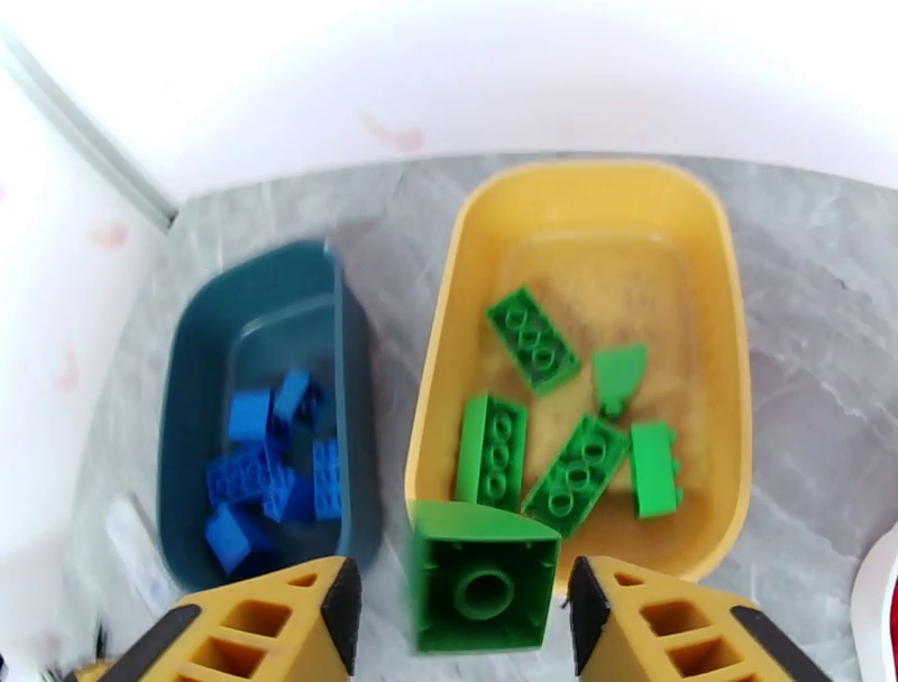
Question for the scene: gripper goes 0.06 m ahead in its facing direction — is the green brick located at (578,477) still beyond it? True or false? True.
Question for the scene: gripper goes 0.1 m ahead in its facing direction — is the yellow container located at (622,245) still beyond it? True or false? True.
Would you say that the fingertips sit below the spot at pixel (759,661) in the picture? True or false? False.
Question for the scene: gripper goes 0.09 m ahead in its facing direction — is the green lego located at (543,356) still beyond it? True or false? True.
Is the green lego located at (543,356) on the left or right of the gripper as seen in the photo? Right.
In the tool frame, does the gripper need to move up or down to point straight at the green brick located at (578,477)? Down.
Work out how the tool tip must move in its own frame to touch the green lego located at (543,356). Right by 0.047 m / down by 0.049 m / forward by 0.185 m.
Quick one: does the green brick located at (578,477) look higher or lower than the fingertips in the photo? Higher.
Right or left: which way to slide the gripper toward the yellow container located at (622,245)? Right.
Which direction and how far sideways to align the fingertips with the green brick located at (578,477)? Right by 0.060 m.
